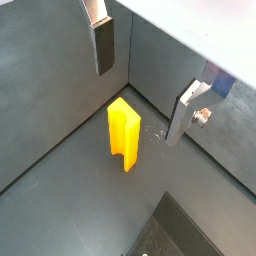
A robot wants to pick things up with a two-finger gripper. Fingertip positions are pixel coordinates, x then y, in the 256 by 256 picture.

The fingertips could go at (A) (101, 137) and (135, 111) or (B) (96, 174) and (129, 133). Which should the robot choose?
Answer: A

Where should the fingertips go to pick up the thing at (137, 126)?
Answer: [[98, 123], [149, 135]]

